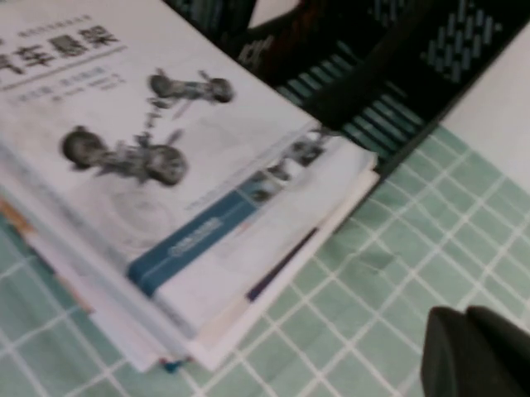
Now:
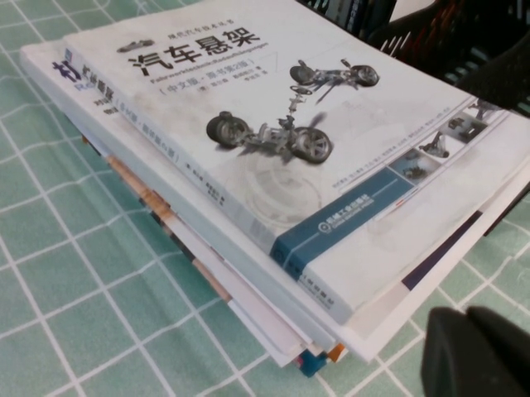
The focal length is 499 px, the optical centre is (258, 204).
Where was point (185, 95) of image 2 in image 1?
[37, 106]
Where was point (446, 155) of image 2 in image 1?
[288, 178]
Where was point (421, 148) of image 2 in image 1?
[267, 170]
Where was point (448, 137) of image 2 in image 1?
[291, 160]
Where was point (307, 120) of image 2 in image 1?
[164, 137]
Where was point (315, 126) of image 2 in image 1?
[172, 145]
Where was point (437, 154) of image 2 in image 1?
[280, 176]
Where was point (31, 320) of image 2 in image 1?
out of view
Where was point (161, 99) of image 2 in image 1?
[11, 111]
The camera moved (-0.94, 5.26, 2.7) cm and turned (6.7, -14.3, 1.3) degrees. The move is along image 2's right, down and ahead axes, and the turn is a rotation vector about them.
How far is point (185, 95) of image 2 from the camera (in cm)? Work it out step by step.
Same point in image 1: (37, 106)
Lens distortion: small
With the camera's turn undone = (37, 106) rotated by (-6.7, 14.3, -1.3) degrees = (175, 174)
Parallax in y = 174 - 95 = 79 px
Pixels from centre = 174 - 204 = -30 px
Depth = (focal length * move down - pixels from centre * move ahead) / parallax = (499 * 5.26 - (-30) * 2.7) / 79 = (2624.74 - (-81)) / 79 = 2705.74 / 79 = 34.2 cm
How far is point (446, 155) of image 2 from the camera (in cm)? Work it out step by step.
Same point in image 1: (288, 178)
Lens distortion: small
With the camera's turn undone = (288, 178) rotated by (-6.7, 14.3, -1.3) degrees = (418, 235)
Parallax in y = 235 - 155 = 80 px
Pixels from centre = 235 - 204 = 31 px
Depth = (focal length * move down - pixels from centre * move ahead) / parallax = (499 * 5.26 - 31 * 2.7) / 80 = (2624.74 - 83.7) / 80 = 2541.04 / 80 = 31.8 cm
